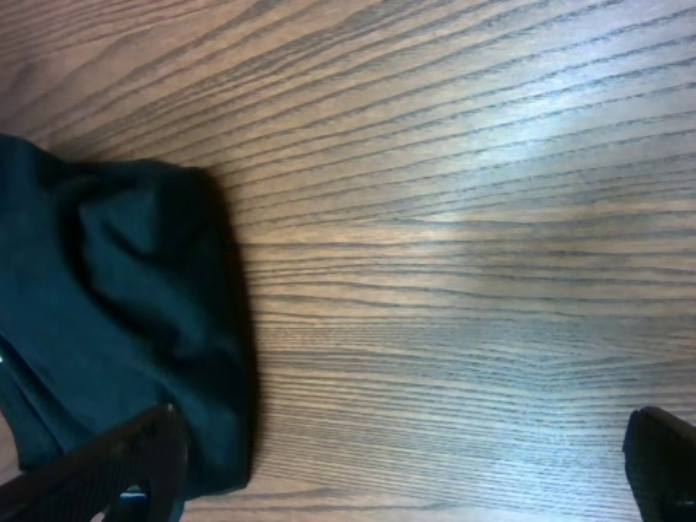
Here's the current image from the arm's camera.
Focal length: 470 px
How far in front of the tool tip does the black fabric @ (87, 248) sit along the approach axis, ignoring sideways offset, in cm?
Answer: Close to 15.6 cm.
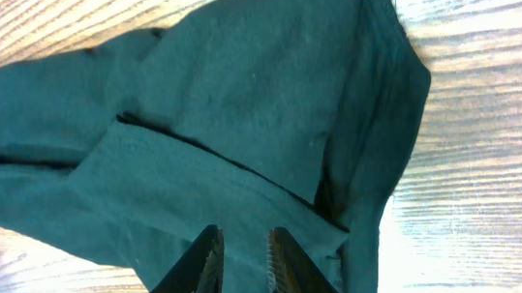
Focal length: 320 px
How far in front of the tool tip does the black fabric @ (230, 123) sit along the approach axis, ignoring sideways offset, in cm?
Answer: Close to 9.6 cm.
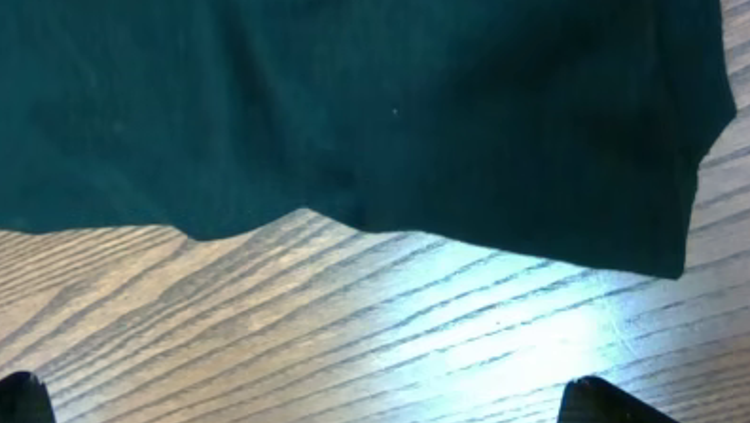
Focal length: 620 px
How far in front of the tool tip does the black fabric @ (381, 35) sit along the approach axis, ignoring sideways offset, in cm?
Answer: Close to 12.6 cm.
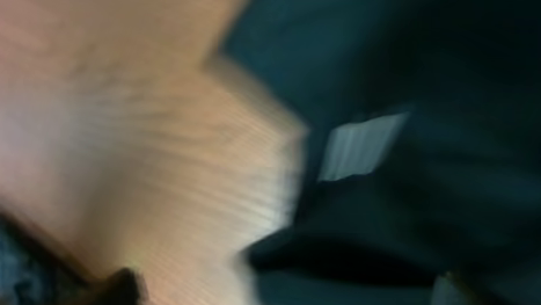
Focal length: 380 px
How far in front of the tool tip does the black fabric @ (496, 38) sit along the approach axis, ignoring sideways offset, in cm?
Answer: Close to 10.2 cm.
